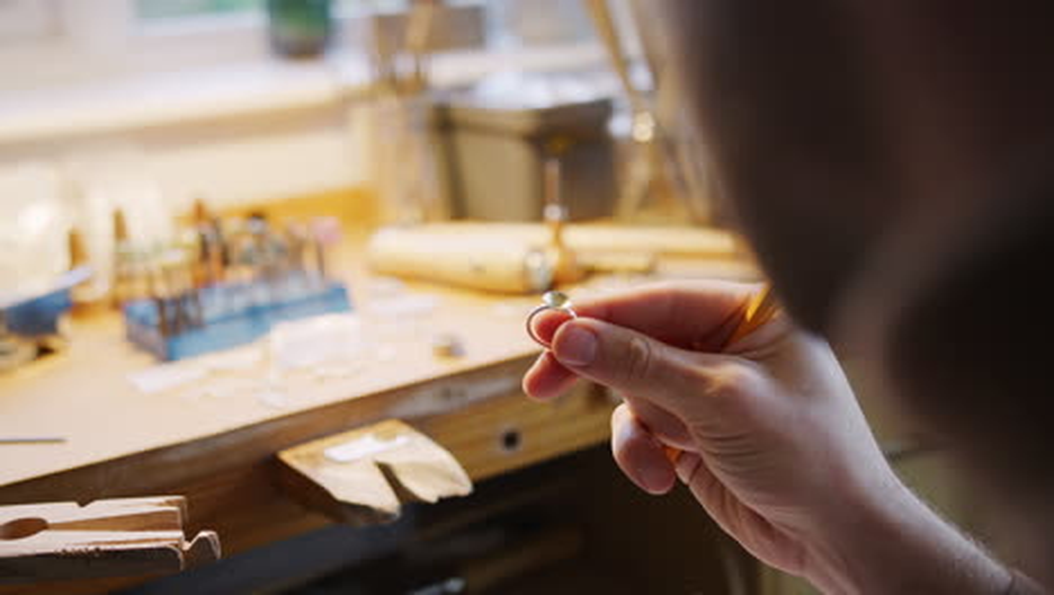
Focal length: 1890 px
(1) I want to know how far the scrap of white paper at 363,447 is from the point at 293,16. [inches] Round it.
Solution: About 27 in apart.
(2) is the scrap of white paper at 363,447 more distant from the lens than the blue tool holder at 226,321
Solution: No
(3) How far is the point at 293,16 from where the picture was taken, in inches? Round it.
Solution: The camera is 63 in from the point at 293,16.
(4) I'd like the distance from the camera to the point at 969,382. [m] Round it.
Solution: That's 0.51 m.
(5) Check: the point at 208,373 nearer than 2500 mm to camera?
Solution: Yes
